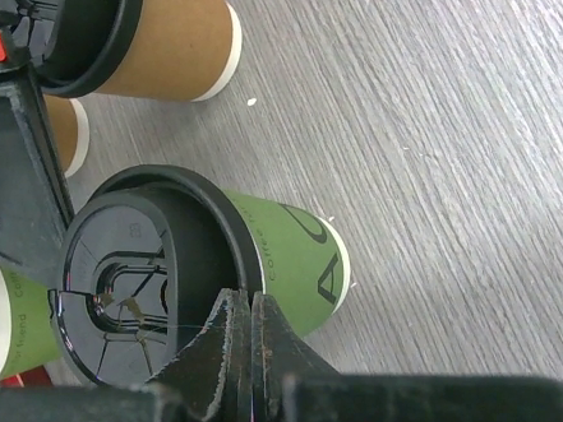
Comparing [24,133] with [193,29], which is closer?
[24,133]

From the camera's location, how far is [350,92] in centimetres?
24.9

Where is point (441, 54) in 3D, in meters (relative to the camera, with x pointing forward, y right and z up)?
(0.228, 0.070, 0.069)

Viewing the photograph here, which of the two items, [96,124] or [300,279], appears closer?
[300,279]

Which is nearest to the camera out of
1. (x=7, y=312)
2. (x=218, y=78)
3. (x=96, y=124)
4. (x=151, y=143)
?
(x=7, y=312)

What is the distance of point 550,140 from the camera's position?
20.6cm

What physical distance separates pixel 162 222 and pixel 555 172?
0.16 meters

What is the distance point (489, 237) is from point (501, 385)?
0.20 meters

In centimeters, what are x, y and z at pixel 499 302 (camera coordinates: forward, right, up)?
(21.3, 9.3, -3.9)

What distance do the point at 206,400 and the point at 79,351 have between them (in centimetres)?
11.5

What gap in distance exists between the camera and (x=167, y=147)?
310 mm

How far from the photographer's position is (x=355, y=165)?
247mm

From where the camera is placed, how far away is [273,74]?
272 mm

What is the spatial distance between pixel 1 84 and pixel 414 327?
0.19 meters

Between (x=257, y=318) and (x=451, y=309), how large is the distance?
0.424 feet

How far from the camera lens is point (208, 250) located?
143 millimetres

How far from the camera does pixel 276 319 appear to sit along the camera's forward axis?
4.68 inches

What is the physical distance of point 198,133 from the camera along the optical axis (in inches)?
11.72

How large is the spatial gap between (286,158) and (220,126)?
4.8 centimetres

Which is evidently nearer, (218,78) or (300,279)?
(300,279)

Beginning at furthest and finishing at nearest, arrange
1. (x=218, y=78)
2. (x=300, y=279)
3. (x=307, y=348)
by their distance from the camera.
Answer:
1. (x=218, y=78)
2. (x=300, y=279)
3. (x=307, y=348)

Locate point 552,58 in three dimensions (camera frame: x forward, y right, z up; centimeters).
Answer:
(20.6, 10.8, 6.1)

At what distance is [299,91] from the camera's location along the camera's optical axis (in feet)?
0.86
